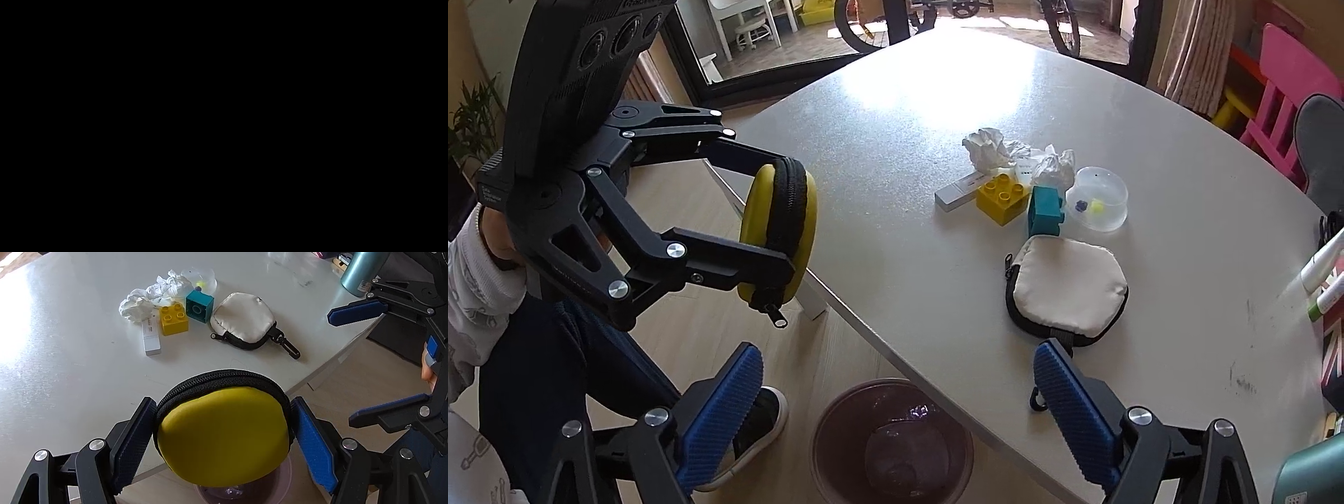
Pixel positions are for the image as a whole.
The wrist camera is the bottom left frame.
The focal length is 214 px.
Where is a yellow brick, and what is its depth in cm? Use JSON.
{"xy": [173, 319], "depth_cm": 25.1}
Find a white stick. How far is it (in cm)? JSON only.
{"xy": [150, 337], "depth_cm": 24.3}
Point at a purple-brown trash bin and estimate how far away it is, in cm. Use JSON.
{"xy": [245, 497], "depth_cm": 49.2}
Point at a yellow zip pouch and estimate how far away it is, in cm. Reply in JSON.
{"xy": [225, 438], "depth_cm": 9.5}
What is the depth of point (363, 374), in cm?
83.8
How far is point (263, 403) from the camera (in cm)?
9.4
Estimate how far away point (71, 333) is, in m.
0.241
